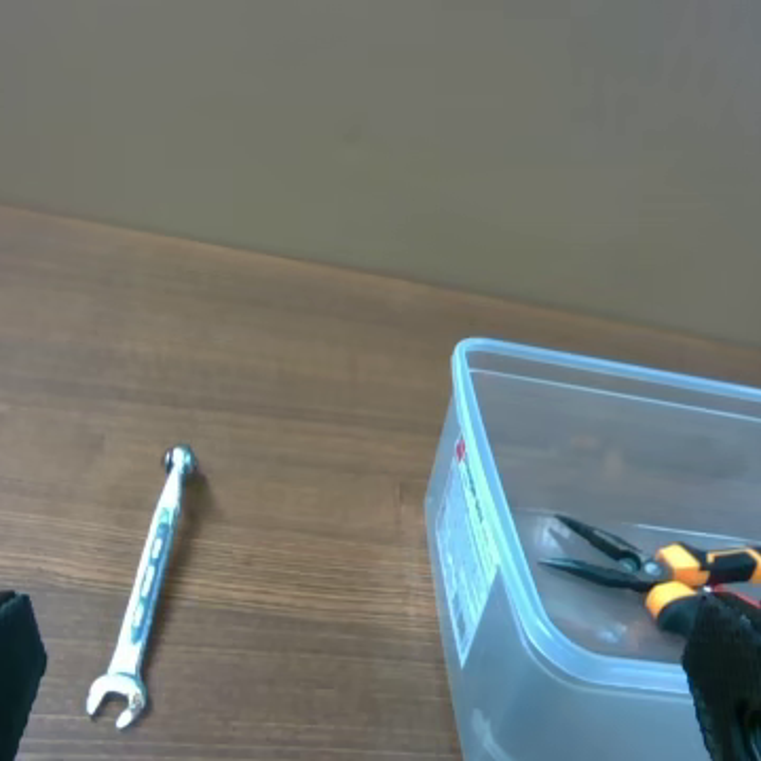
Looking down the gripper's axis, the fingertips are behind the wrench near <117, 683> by 103 mm.
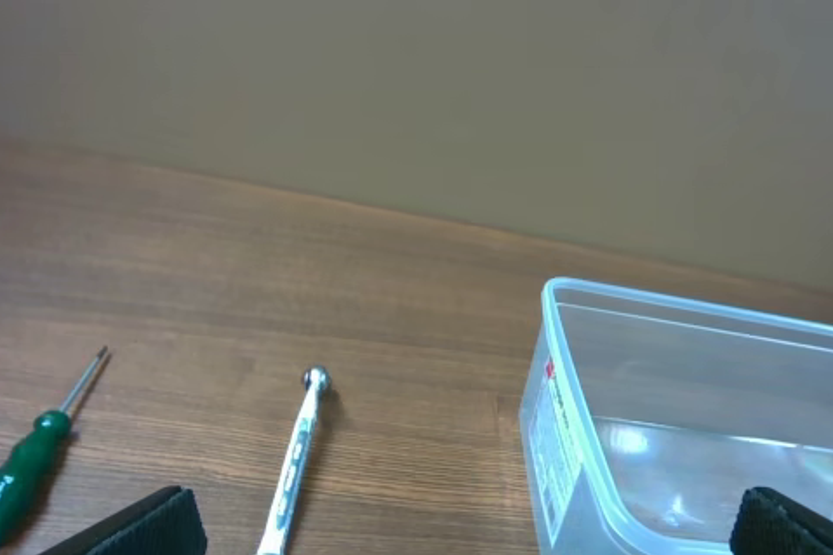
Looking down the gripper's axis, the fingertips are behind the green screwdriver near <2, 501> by 107 mm.
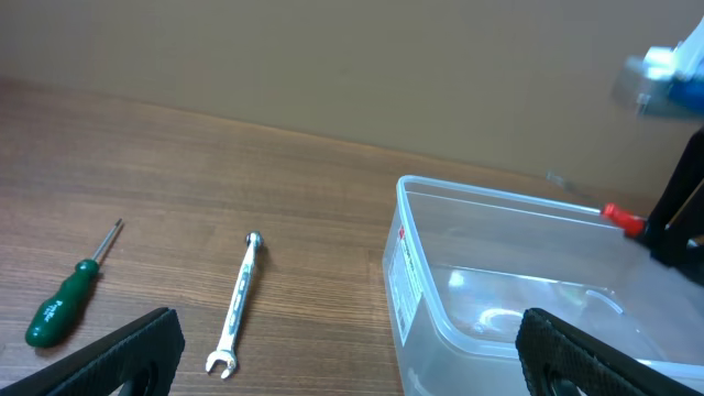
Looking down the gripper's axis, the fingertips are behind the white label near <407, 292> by 131 mm.
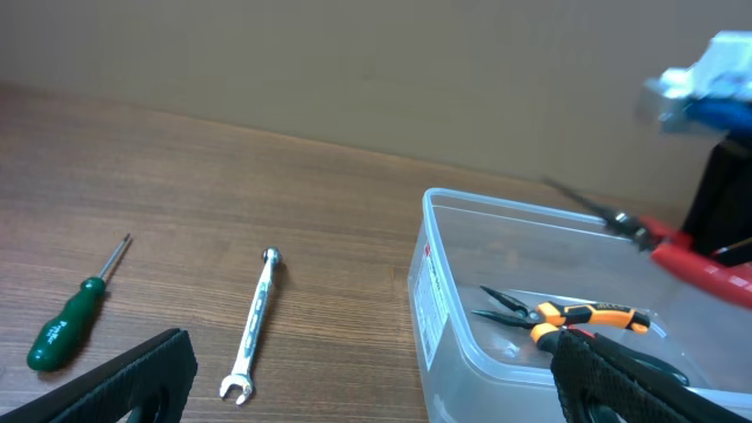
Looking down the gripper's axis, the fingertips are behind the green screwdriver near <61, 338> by 108 mm.
